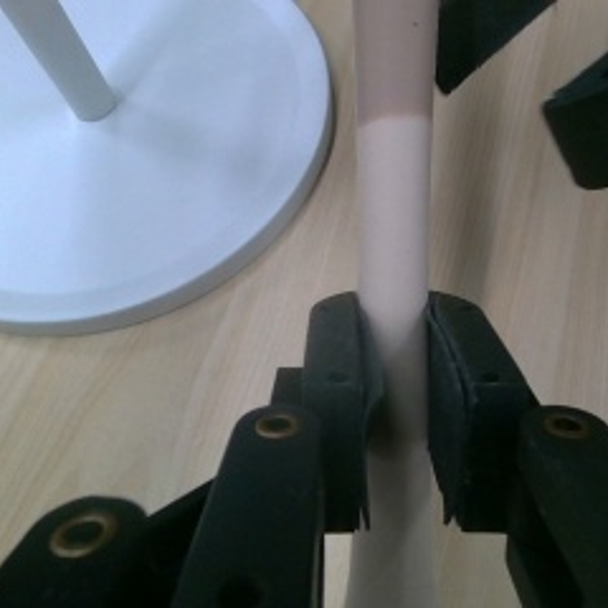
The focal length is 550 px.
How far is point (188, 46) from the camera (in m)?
0.255
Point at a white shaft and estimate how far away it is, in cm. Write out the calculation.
Pixel: (92, 100)
Opposite edges: (43, 64), (80, 38)
Size in pixels = sqrt((80 - 43)^2 + (64 - 38)^2) = 45 px
Physical size ≈ 1.8 cm
Depth = focal length * physical size / size in pixels = 550 * 1.8 / 45 = 22.0 cm
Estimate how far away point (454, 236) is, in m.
0.221
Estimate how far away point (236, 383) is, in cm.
20.1
